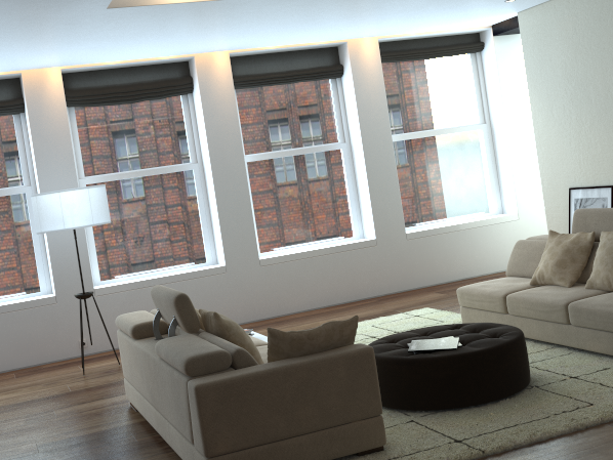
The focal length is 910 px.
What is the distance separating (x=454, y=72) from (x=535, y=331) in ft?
17.3

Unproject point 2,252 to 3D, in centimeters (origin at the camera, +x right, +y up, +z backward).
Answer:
(-320, -24, -951)

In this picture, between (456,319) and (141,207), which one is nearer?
(456,319)

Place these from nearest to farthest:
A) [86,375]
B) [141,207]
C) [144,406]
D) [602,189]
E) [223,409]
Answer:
[223,409] < [144,406] < [86,375] < [602,189] < [141,207]

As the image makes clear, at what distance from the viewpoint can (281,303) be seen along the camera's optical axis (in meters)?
10.3

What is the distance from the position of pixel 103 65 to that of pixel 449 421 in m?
5.90

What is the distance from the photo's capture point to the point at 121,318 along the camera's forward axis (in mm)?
6775

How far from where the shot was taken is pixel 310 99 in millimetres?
10756

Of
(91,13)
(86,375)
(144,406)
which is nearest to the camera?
(144,406)

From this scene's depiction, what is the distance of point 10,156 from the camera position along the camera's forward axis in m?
9.57

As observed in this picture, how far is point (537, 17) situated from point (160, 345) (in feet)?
20.9

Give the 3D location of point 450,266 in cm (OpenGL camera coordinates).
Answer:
(173, -44, -1101)

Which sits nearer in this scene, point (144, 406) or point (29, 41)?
point (144, 406)

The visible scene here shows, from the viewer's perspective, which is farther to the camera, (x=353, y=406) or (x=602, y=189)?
(x=602, y=189)

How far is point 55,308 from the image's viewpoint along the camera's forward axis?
939 cm

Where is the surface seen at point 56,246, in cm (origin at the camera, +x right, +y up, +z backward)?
(-259, -17, -938)

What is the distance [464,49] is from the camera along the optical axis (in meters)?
11.3

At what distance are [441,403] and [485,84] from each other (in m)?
6.84

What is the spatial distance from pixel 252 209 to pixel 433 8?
3.09 m

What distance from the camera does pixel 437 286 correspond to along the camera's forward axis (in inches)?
427

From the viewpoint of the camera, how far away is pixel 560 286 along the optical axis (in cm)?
716

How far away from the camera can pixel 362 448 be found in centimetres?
489

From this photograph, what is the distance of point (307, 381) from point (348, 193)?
627cm
